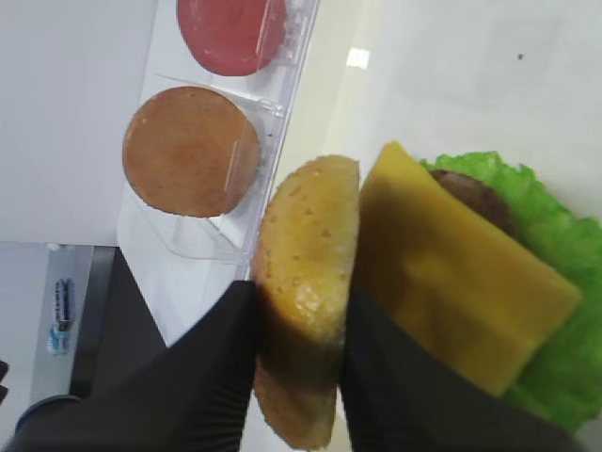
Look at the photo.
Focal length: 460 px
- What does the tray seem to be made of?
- Clear plastic
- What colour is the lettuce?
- The lettuce is bright green.
- The dark patty near (474, 194) is how far from the camera? In cm, please. Answer in JSON.
- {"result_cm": 15}
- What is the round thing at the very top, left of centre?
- A red disc, like a tomato slice
